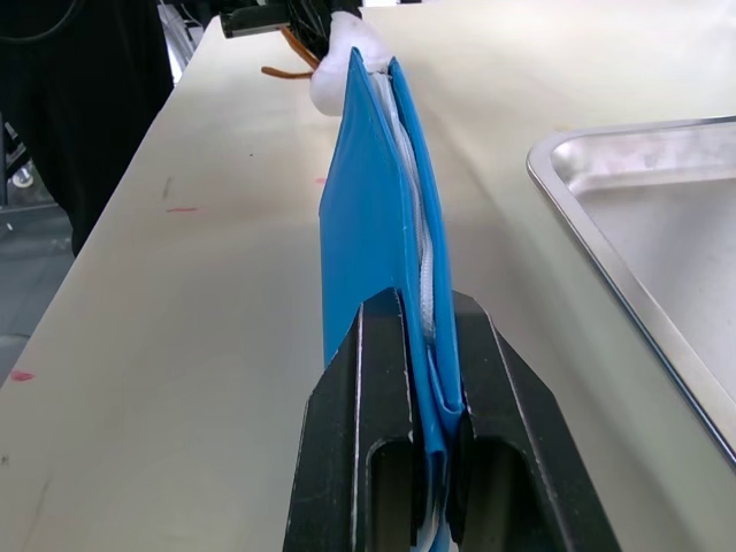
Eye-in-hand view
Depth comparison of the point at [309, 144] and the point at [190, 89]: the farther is the point at [190, 89].
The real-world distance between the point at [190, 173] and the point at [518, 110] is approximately 9.5 inches.
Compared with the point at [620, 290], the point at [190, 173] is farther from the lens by 4.3 inches.
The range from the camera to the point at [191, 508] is 5.2 inches.
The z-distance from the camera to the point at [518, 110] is 13.5 inches.
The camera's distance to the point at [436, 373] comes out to 2.7 inches.
